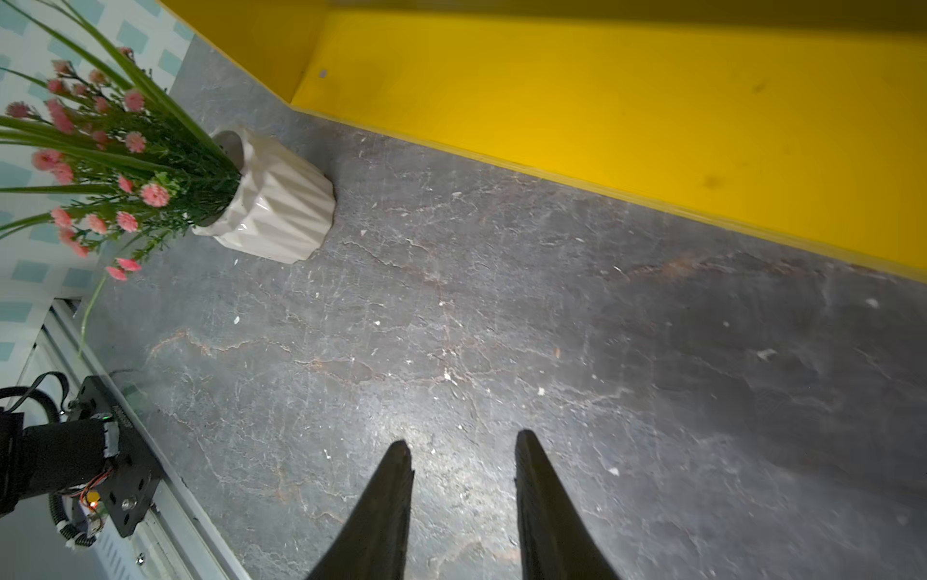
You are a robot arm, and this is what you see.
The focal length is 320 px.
Is the fingertip distance to the white pot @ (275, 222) shorter than 10 cm?
Nope
